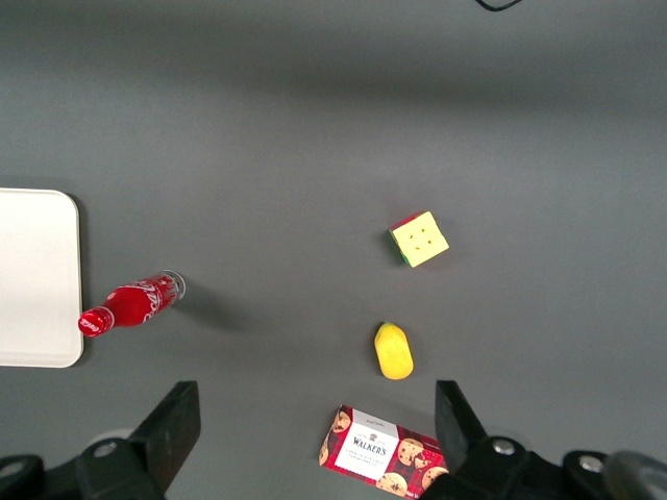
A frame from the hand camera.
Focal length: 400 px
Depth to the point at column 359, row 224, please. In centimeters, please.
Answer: The camera is 59.3 cm from the point at column 359, row 224.
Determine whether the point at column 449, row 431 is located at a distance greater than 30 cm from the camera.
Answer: No.
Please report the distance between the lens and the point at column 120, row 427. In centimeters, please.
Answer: 62.6 cm.
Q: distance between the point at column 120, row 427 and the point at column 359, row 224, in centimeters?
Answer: I get 49.2 cm.
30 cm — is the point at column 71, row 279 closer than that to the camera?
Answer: No.
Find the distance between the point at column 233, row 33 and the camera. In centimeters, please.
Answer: 56.4 cm, roughly.
